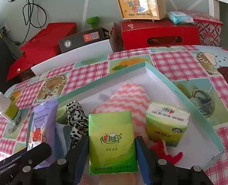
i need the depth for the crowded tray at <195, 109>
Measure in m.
Looks like 0.149m.
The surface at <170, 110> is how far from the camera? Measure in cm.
11.9cm, roughly.
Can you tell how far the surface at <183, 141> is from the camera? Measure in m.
It's roughly 0.146m from the lens.
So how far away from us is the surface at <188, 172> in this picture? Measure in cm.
Looks like 6.1cm.
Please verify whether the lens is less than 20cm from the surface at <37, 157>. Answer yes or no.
Yes.
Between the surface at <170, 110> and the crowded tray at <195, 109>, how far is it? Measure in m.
That's roughly 0.068m.
